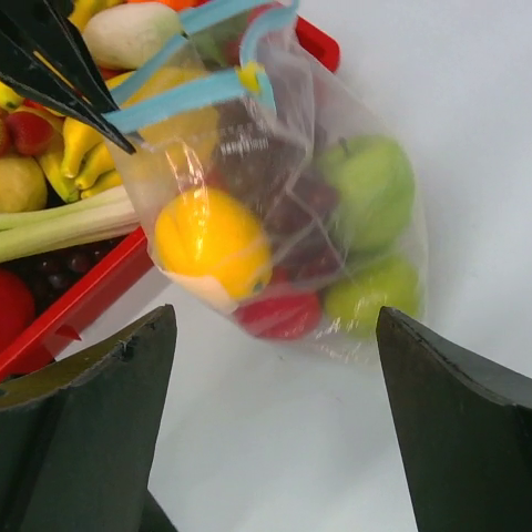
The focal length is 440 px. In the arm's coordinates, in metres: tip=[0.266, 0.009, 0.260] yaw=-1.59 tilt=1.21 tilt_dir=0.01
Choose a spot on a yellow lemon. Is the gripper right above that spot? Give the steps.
Yellow lemon: at (210, 237)
Spot straight below the gripper: (308, 375)
Offset right in the image ≈ -0.047 m
Offset up in the image ≈ 0.065 m
Image right, in the arm's axes = (cos(yaw), sin(yaw)) = (cos(-1.59), sin(-1.59)) = (-0.019, -1.000)
Image up, in the arm's axes = (-sin(yaw), cos(yaw)) = (1.000, -0.019)
Move = offset right × image right + offset up × image up = -0.047 × (-0.019, -1.000) + 0.065 × (1.000, -0.019) = (0.066, 0.046) m
New position = tip + move = (0.266, 0.009) + (0.066, 0.046) = (0.332, 0.055) m
Distance to move = √(0.066² + 0.046²) = 0.080 m
Lined up (within 0.02 m)? 0.080 ≥ 0.02, so no
